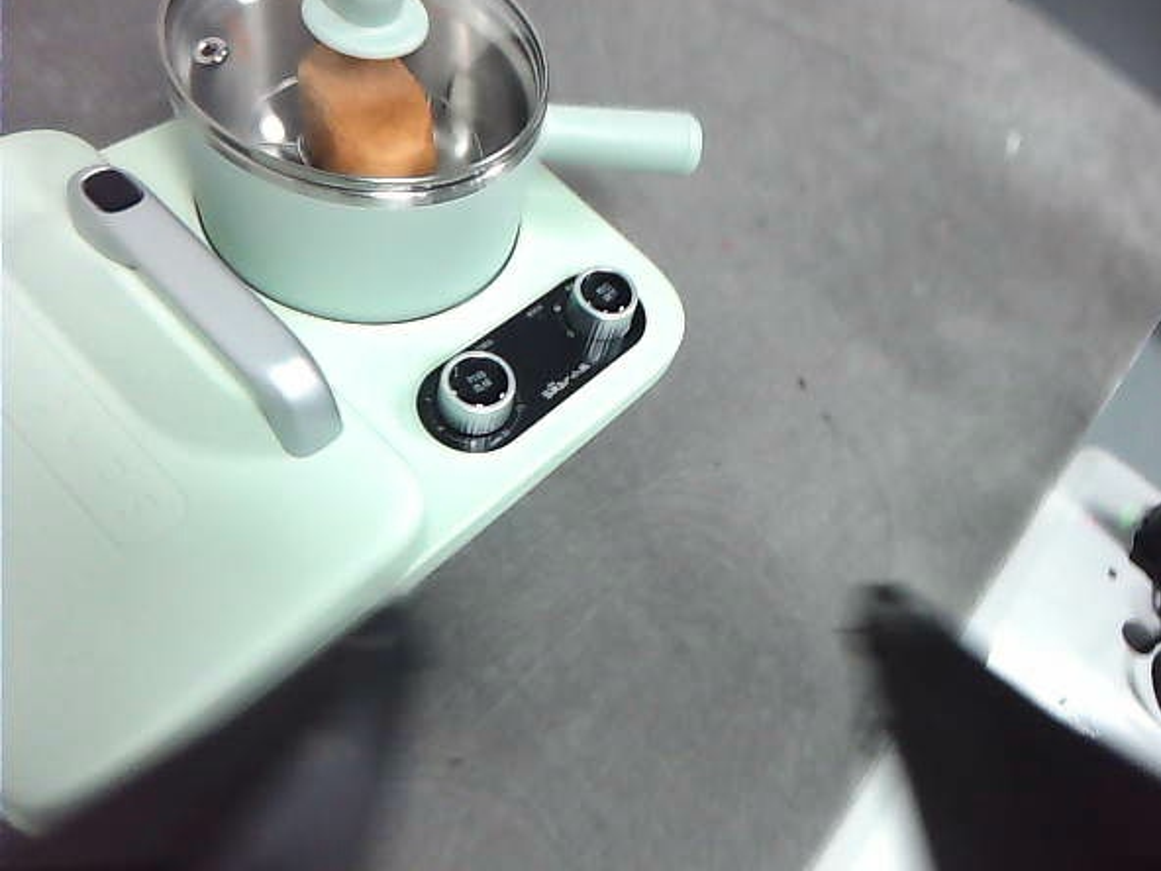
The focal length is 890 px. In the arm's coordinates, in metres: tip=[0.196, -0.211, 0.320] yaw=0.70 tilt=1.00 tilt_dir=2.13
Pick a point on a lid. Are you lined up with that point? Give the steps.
Lid: pixel (238, 38)
Going straight down, the gripper lands: below the image
Gap right in the image: about -0.145 m
Gap up in the image: about 0.296 m
Image right, in the arm's axes = (cos(yaw), sin(yaw)) = (cos(0.70), sin(0.70)) = (0.765, 0.644)
Image up, in the arm's axes = (-sin(yaw), cos(yaw)) = (-0.644, 0.765)
Move = gap right * image right + gap up * image up = -0.145 * (0.765, 0.644) + 0.296 * (-0.644, 0.765) = (-0.302, 0.133) m
New position = tip + move = (0.196, -0.211) + (-0.302, 0.133) = (-0.106, -0.078) m
Length of the move = sqrt((-0.302)^2 + 0.133^2) = 0.330 m
Lined up (within 0.02 m)? 0.330 >= 0.02, so no
